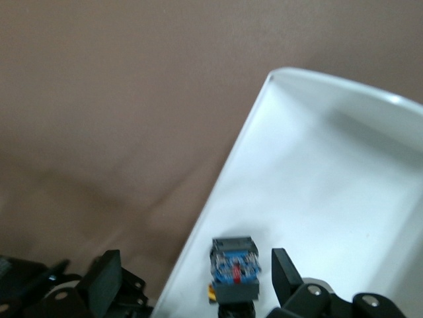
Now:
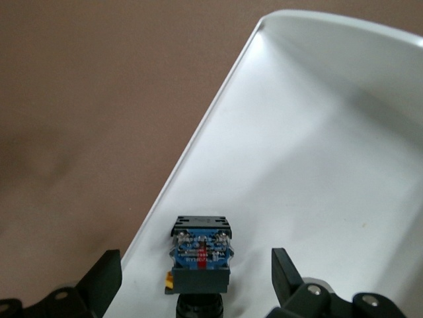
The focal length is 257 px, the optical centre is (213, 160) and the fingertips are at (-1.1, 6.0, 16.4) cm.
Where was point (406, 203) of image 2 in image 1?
[399, 208]
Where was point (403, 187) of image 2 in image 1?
[395, 197]
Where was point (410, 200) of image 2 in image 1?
[402, 205]
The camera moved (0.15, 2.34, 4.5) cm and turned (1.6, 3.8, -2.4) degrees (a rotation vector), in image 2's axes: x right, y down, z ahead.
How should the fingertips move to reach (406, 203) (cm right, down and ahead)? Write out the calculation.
Match in image 1: (399, 208)
Lens distortion: small
Corrected for the turn = (399, 208) rotated by (-1.6, -3.8, 2.4) degrees = (373, 220)
Disparity in x = 373 - 406 = -33 px
Pixels from centre = 373 - 213 = 160 px
Depth = (focal length × move right - pixels from centre × move ahead) / disparity = (257 × 0.15 - 160 × 4.5) / (-33) = (38.55 - 720) / (-33) = -681.45 / (-33) = 20.7 cm
Right of the camera ≈ 15.8 cm
Down from the camera ≈ 3.5 cm
From the fingertips = (right, down, depth) - fingertips = (15.8, 3.5, 20.7) - (-1.1, 6.0, 16.4) = (16.9, -2.5, 4.3) cm
Is that point where the fingertips would close? no
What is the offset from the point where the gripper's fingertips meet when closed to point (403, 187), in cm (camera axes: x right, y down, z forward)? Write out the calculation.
Match in image 1: (395, 197)
Lens distortion: small
Corrected for the turn = (395, 197) rotated by (-1.6, -3.8, 2.4) degrees = (370, 210)
Disparity in x = 370 - 403 = -33 px
Pixels from centre = 370 - 213 = 157 px
Depth = (focal length × move right - pixels from centre × move ahead) / disparity = (257 × 0.15 - 157 × 4.5) / (-33) = (38.55 - 706.5) / (-33) = -667.95 / (-33) = 20.2 cm
Right of the camera ≈ 15.2 cm
Down from the camera ≈ 2.2 cm
From the fingertips = (right, down, depth) - fingertips = (15.2, 2.2, 20.2) - (-1.1, 6.0, 16.4) = (16.3, -3.8, 3.8) cm
Is that point where the fingertips would close? no
